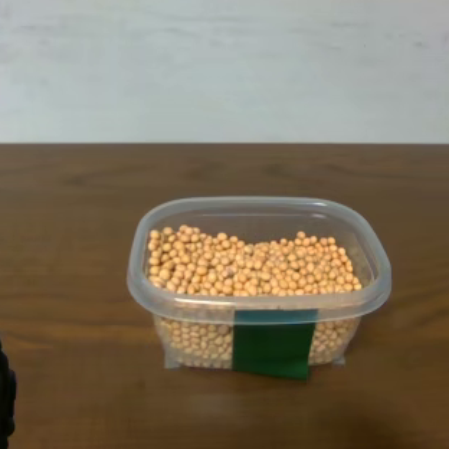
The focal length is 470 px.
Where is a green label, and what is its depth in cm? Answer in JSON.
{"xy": [271, 344], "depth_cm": 27.1}
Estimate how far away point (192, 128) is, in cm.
61.2
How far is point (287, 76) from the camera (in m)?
0.589
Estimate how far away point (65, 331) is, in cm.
32.7
